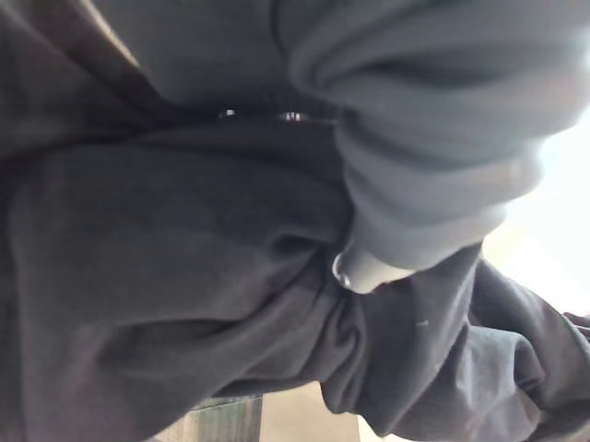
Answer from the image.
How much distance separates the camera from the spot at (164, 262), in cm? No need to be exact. Around 7 cm.
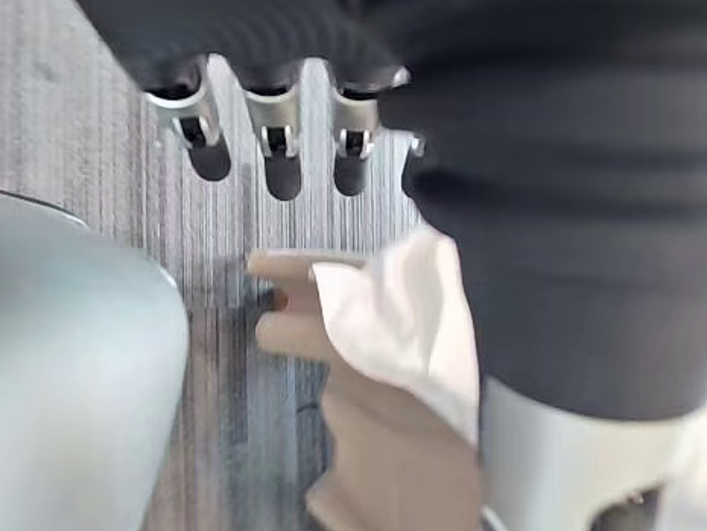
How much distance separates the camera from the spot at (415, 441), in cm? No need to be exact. Around 36 cm.
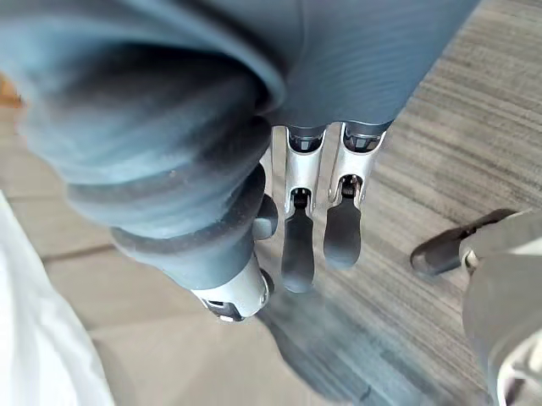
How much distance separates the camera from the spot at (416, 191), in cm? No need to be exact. Around 51 cm.
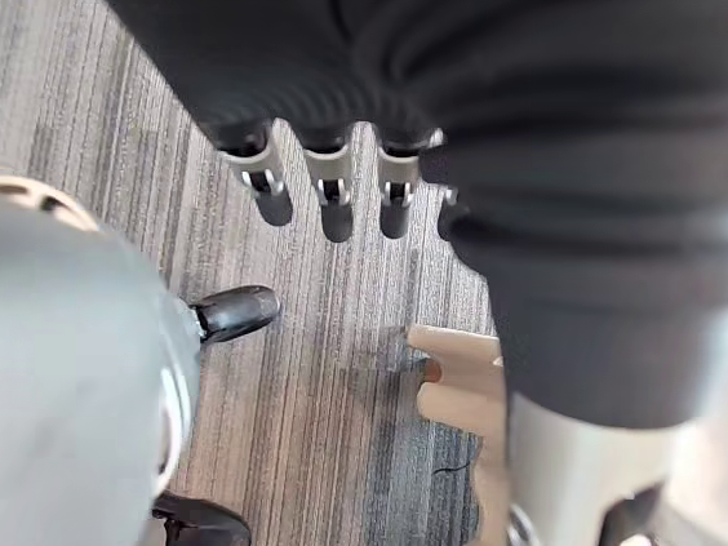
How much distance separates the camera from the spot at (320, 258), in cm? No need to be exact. Around 58 cm.
